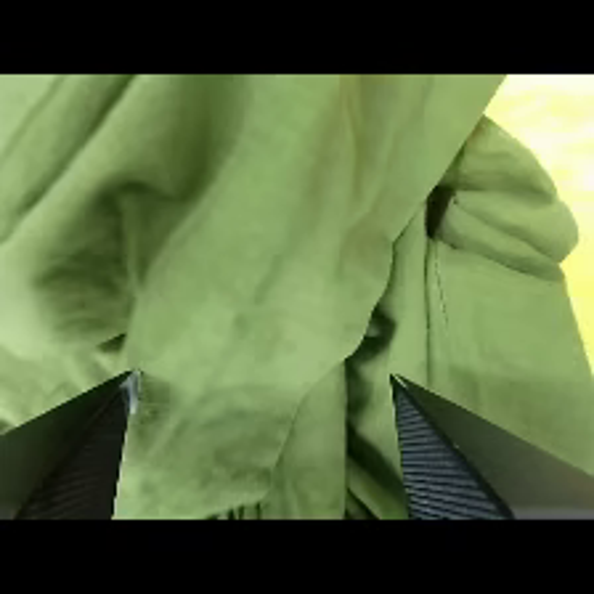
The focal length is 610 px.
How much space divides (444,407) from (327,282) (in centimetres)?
6.5

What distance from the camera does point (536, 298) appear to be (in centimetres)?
19.3

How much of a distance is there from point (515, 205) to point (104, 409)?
0.13m

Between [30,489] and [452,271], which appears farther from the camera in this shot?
[452,271]

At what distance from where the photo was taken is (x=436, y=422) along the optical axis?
119 mm

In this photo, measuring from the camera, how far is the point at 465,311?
19.4 cm

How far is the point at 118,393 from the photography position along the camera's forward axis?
0.477 feet

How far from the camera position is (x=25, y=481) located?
0.11 metres

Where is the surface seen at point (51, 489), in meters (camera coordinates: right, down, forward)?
(-0.037, 0.029, 0.109)

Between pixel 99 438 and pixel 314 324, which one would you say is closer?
pixel 99 438

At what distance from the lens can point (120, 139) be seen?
0.16 m

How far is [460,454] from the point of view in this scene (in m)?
0.11

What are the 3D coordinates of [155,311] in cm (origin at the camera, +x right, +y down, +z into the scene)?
(-3.0, -0.5, 18.0)

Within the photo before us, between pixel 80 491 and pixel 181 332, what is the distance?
0.07m

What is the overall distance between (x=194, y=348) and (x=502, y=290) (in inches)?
3.90

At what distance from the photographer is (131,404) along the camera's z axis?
14.5 centimetres

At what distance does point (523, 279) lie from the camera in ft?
0.64

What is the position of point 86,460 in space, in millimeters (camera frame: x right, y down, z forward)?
(-34, 26, 121)

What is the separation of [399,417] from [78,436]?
0.07 m

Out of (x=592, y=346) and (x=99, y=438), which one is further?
(x=592, y=346)

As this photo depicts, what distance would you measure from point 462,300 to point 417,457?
83mm
